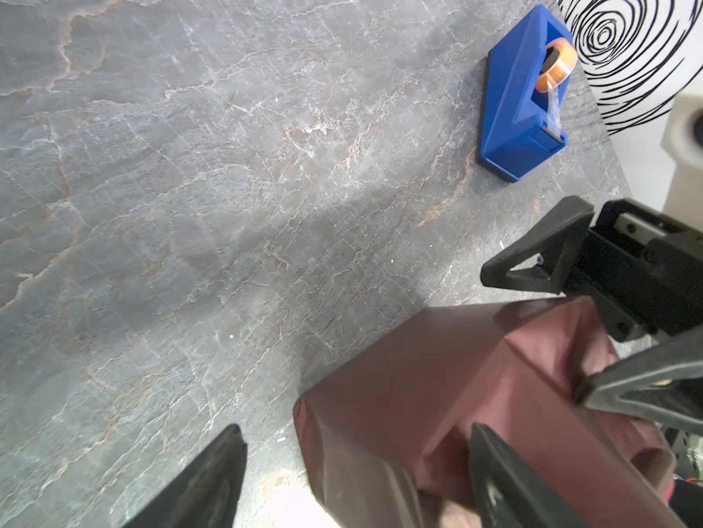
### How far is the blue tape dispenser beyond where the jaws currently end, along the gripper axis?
27.3 centimetres

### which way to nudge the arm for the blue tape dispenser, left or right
right

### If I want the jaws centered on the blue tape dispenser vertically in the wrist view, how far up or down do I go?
up: 9.7 centimetres

